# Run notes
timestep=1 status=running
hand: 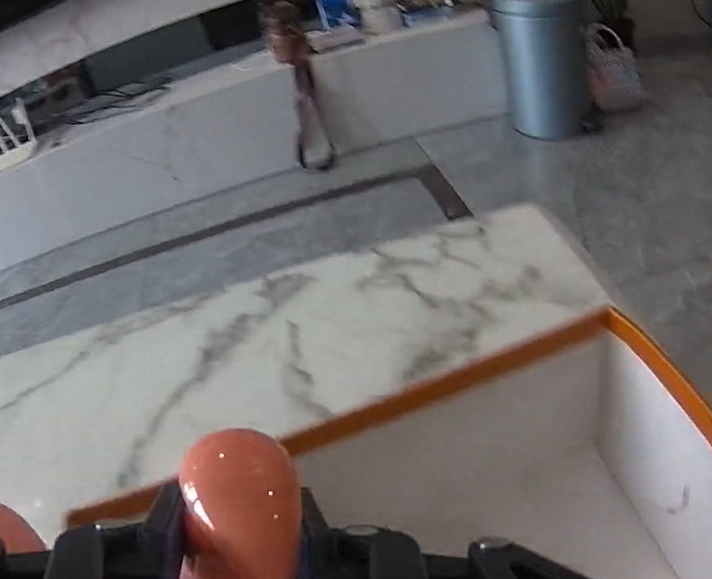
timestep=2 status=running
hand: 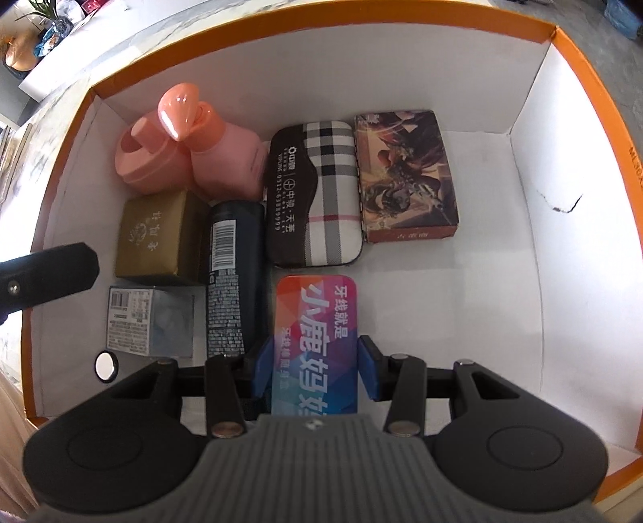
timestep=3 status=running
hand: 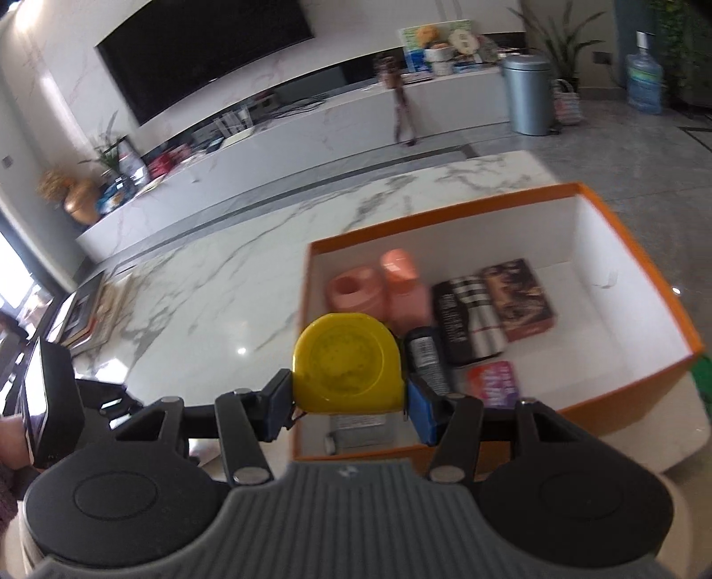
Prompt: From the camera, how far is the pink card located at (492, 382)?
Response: approx. 0.28 metres

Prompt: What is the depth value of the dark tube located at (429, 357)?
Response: approx. 0.30 metres

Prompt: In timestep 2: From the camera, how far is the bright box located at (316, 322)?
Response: approx. 0.14 metres

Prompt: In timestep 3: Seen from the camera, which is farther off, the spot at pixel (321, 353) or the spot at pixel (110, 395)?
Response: the spot at pixel (110, 395)

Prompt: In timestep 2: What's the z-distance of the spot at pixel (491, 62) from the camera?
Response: approx. 0.12 metres

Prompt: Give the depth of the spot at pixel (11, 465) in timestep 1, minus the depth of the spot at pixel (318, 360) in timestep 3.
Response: 0.32 metres

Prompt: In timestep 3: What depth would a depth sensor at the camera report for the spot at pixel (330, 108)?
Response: approx. 1.51 metres

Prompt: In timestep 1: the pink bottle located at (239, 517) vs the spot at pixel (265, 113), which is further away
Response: the spot at pixel (265, 113)

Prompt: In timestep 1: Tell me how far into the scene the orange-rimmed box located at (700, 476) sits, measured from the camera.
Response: approx. 0.24 metres

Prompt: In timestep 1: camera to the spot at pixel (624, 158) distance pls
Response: approx. 1.45 metres

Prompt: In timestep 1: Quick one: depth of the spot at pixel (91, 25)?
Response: approx. 1.61 metres

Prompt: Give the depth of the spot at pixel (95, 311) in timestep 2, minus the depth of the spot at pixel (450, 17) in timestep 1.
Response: -1.50 metres

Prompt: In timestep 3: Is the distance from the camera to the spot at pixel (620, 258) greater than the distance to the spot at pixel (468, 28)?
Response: no

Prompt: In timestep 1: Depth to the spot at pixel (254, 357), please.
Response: approx. 0.50 metres

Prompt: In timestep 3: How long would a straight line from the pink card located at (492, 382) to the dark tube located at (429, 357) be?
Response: approx. 0.06 metres

